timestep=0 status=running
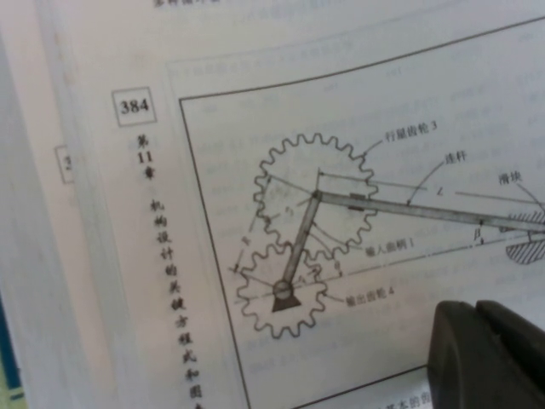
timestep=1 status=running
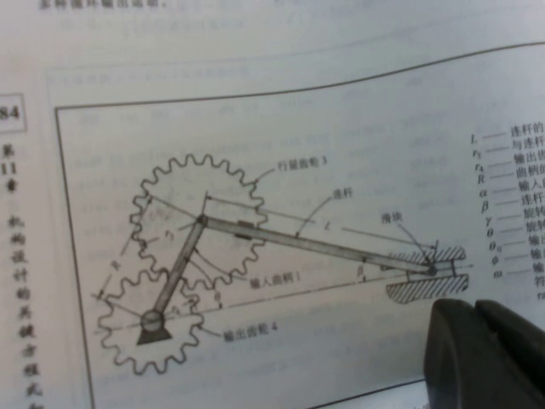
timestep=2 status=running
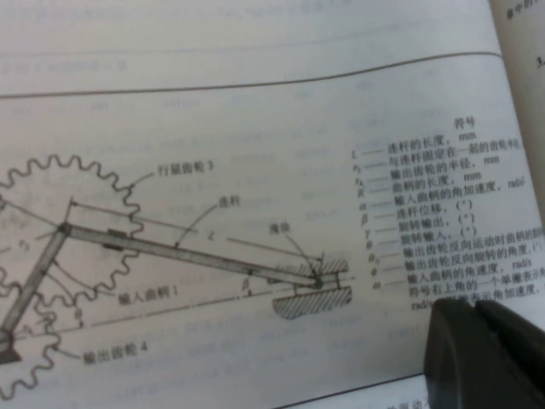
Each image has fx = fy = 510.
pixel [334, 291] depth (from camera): 11.1 cm
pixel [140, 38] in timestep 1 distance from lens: 12.1 cm
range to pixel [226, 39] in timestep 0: 12.4 cm
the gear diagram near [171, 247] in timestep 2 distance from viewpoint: 10.6 cm
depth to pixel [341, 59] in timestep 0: 12.7 cm
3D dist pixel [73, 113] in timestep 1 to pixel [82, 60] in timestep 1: 1.3 cm
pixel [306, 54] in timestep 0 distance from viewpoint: 12.6 cm
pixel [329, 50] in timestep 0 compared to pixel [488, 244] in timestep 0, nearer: pixel [329, 50] in timestep 0
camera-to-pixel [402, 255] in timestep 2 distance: 11.5 cm
